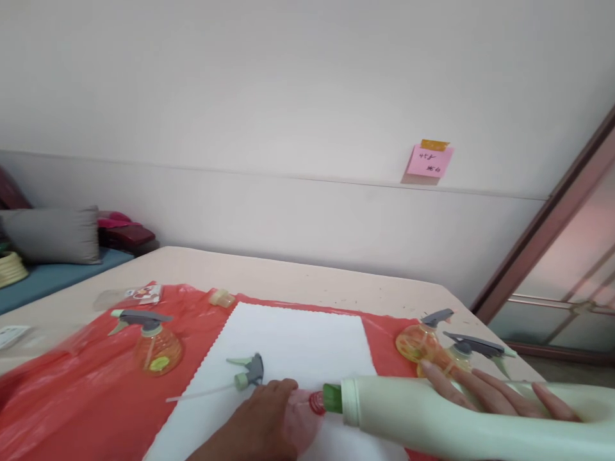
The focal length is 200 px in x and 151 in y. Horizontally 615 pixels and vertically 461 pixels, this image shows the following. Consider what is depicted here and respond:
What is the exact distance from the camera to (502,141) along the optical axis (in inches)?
31.09

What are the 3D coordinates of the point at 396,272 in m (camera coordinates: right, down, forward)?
(0.383, 0.245, 0.928)

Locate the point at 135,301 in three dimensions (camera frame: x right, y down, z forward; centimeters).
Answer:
(-48.9, 27.1, 52.8)

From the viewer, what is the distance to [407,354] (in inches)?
20.30

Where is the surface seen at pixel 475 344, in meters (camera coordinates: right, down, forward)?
(0.298, 0.274, 0.394)

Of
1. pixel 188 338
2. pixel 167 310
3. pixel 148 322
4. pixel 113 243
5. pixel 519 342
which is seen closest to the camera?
pixel 148 322

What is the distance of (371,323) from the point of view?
23.88 inches

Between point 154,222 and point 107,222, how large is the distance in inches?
7.03

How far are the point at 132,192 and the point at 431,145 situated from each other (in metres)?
1.286

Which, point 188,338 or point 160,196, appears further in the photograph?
point 160,196

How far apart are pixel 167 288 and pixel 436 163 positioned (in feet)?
3.577

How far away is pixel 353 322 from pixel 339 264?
0.363m

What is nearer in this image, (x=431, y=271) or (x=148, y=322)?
(x=148, y=322)

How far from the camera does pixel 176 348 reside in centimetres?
37.9

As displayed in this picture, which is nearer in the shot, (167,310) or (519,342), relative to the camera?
(167,310)

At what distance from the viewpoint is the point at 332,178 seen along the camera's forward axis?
2.792ft

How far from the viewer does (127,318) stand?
31.7cm

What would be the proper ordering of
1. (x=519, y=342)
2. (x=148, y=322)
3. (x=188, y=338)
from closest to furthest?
(x=148, y=322)
(x=188, y=338)
(x=519, y=342)

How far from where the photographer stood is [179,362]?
39.4 cm

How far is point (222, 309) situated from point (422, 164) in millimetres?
937

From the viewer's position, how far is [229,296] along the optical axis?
580 millimetres

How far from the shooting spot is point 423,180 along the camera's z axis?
2.671 ft

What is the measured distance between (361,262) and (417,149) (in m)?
0.609
